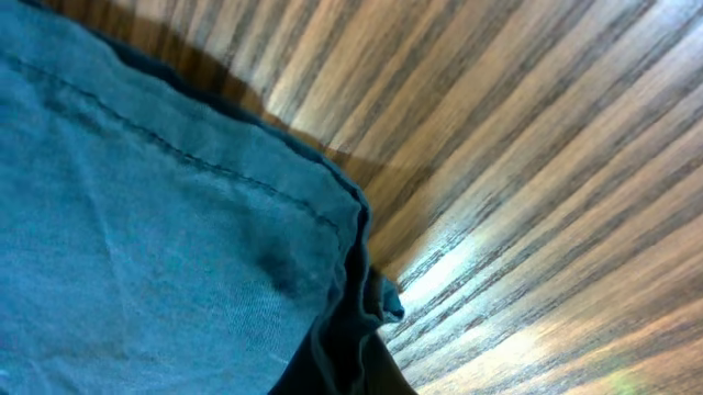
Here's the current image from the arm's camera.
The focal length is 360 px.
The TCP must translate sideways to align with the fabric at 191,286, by 4 centimetres left.
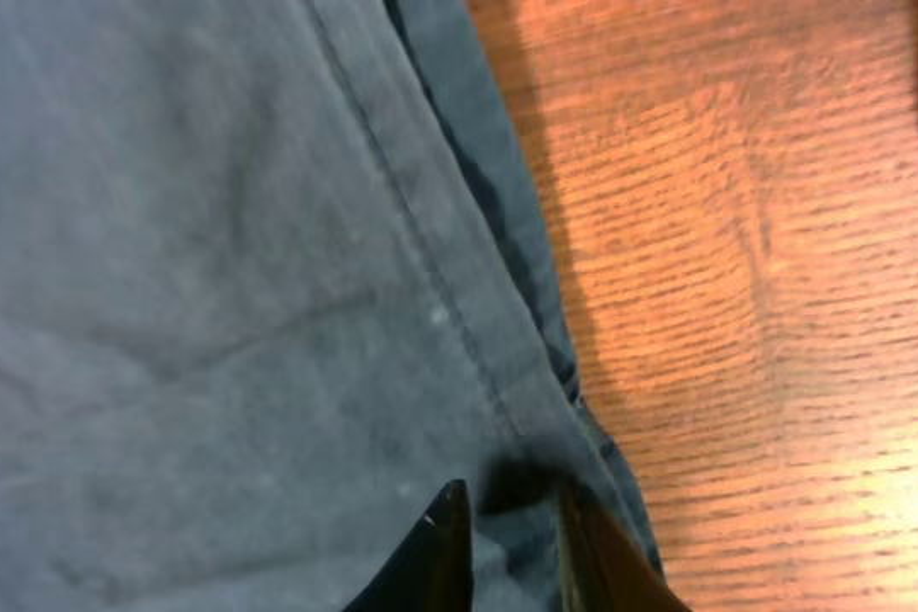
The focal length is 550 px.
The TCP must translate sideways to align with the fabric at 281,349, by 5 centimetres left.
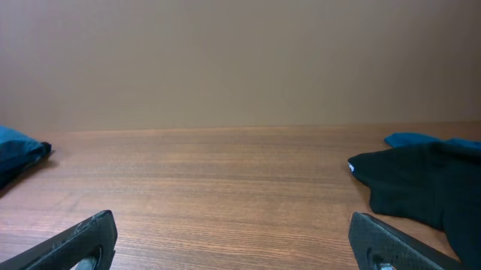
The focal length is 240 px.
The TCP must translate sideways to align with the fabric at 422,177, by 27 centimetres right.
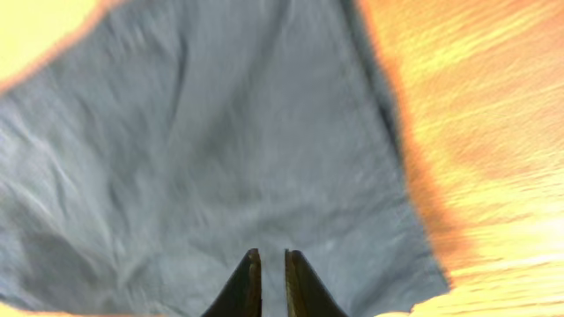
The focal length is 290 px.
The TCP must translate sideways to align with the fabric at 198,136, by 6 centimetres left.
